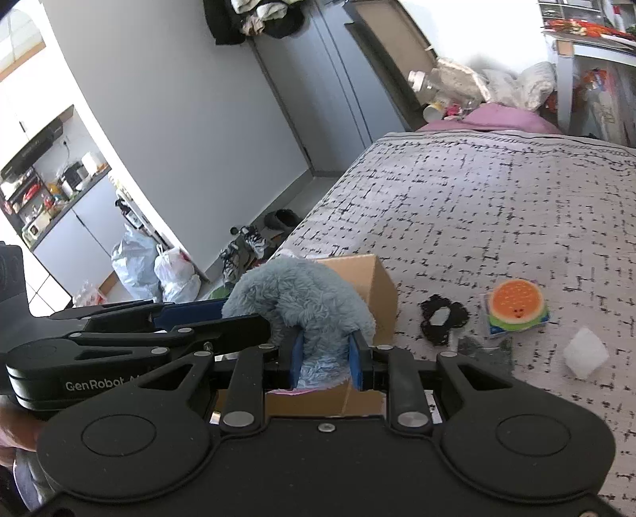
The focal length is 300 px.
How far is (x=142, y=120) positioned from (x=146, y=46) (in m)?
0.373

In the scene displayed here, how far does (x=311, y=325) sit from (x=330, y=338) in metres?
0.011

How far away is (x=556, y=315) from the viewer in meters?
0.253

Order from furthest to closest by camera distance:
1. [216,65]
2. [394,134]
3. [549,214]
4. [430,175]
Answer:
1. [216,65]
2. [394,134]
3. [430,175]
4. [549,214]

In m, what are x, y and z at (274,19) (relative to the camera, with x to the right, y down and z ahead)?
(-0.226, -1.055, 0.957)

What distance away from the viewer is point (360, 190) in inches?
23.19

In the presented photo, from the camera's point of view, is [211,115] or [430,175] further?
[211,115]

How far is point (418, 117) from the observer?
2.635ft

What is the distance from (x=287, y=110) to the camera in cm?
156.2

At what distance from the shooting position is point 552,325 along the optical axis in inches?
9.78

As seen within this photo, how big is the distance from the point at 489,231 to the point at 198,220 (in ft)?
4.255

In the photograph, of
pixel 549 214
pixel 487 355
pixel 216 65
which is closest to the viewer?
pixel 487 355

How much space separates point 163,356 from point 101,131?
1.322 meters

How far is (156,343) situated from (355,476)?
10.0 cm

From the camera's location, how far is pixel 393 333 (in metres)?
0.328

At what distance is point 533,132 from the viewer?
534 millimetres

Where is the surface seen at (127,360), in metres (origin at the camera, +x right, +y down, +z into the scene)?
(-0.074, 0.037, 0.088)

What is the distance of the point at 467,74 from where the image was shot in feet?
2.115

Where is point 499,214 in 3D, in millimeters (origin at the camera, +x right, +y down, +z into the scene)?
(267, -72, 401)

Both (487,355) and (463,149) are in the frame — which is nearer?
(487,355)

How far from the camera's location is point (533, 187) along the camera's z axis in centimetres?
40.3

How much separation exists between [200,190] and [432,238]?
3.981 ft

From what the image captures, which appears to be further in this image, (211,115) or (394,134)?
(211,115)
